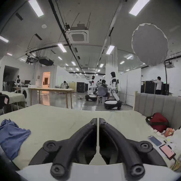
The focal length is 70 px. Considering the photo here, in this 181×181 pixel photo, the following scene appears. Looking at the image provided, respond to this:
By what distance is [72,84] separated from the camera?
7.341m

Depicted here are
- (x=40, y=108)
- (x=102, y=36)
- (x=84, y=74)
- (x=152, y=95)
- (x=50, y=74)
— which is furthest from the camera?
(x=84, y=74)

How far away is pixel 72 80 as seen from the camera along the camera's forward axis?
25.564 ft

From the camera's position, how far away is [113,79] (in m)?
2.402

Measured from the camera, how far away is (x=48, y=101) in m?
3.322

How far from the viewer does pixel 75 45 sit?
18.173ft

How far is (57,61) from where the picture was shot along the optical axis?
22.731ft

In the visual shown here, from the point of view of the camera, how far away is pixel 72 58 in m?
6.720

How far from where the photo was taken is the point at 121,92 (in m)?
3.609

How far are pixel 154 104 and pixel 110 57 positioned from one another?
6.245m

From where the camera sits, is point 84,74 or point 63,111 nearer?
point 63,111

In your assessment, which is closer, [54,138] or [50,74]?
[54,138]

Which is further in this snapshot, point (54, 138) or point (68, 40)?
point (68, 40)

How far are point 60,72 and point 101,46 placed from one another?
5.143m

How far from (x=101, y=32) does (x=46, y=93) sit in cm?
716.0

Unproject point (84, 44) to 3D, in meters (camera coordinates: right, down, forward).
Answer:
(-0.667, -4.238, 5.354)

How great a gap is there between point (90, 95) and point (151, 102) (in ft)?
11.079

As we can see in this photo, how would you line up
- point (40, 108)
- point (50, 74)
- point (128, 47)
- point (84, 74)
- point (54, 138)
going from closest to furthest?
point (54, 138), point (40, 108), point (128, 47), point (50, 74), point (84, 74)

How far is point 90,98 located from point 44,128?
3.390 meters

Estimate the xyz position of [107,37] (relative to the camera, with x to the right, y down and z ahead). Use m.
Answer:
(1.022, -3.490, 3.354)

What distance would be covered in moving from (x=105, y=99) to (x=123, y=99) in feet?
3.458

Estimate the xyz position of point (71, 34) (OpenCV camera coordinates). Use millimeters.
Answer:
(-997, -2573, 2321)

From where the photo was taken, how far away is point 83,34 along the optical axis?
2.359 metres
